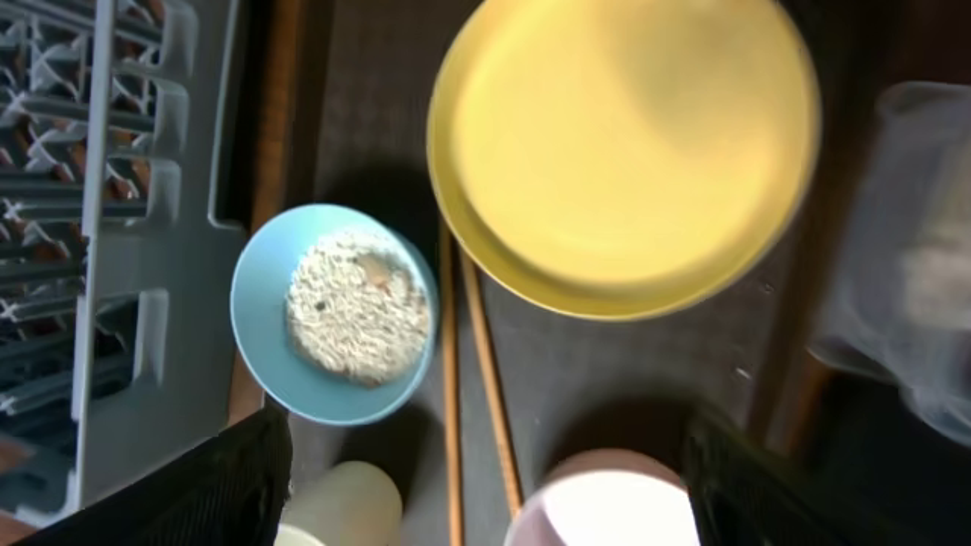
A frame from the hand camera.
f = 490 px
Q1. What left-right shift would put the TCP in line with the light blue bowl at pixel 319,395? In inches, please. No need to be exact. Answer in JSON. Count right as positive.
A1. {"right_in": -4}

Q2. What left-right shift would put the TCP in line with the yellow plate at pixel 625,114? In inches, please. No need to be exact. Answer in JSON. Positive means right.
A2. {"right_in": 3}

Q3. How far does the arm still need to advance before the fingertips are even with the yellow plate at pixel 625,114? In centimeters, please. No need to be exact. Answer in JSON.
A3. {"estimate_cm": 20}

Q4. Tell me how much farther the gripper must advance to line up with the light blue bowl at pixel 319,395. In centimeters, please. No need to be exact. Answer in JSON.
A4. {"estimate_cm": 16}

